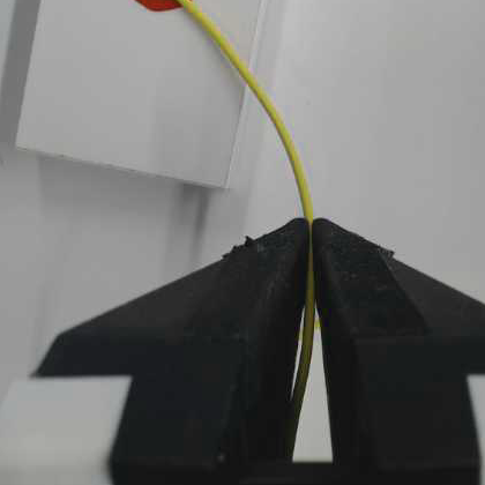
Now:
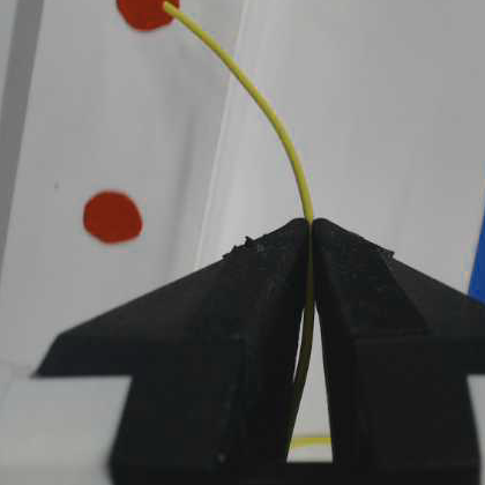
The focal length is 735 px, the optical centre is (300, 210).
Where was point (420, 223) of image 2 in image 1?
out of view
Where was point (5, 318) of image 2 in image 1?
[36, 98]
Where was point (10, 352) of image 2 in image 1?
[41, 140]
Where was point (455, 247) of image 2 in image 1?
out of view
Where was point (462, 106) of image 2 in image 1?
out of view
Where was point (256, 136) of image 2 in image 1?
out of view
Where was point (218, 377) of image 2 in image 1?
on the gripper
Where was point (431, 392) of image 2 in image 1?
on the gripper
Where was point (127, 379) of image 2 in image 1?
on the gripper
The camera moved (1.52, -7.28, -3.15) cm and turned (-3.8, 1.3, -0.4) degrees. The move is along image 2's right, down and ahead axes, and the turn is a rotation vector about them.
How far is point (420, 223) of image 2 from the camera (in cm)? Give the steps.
Same point in image 1: out of view, so can't triangulate
Depth by eye ≈ 24.1 cm
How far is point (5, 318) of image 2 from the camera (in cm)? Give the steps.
Same point in image 1: (36, 98)
Lens distortion: small
With the camera's turn undone = (36, 98) rotated by (3.8, -1.3, 0.4) degrees = (15, 44)
Disparity in y = 44 - 318 = -274 px
Pixels from centre = 44 - 210 = -166 px
Depth = (focal length * move down - pixels from centre * move ahead) / disparity = (735 * (-7.28) - (-166) * (-3.15)) / (-274) = (-5350.8 - 522.9) / (-274) = -5873.7 / (-274) = 21.4 cm
